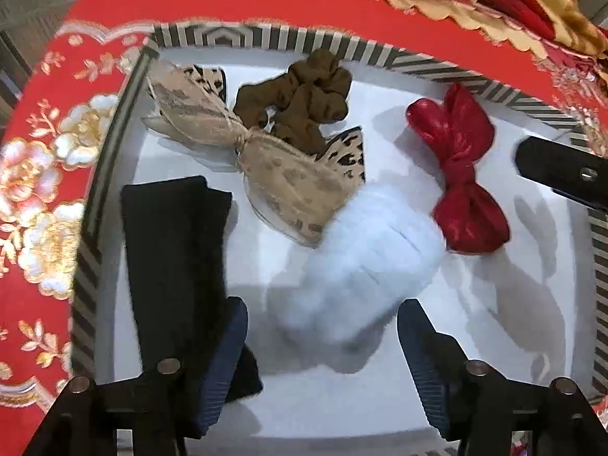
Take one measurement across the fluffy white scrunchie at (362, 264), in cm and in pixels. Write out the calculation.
Physical size ≈ 6.8 cm
Edge pixels: (310, 335), (415, 210)
Apparent size = √((415 - 310)² + (335 - 210)²) = 163 px
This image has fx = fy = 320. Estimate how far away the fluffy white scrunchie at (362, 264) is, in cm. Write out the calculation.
Depth = focal length · physical size / apparent size = 320 · 6.8 / 163 = 13.3 cm
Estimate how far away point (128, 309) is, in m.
0.139
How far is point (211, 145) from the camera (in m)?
0.148
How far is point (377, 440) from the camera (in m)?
0.146
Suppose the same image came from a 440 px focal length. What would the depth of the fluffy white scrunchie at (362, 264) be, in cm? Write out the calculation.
Depth = focal length · physical size / apparent size = 440 · 6.8 / 163 = 18.4 cm
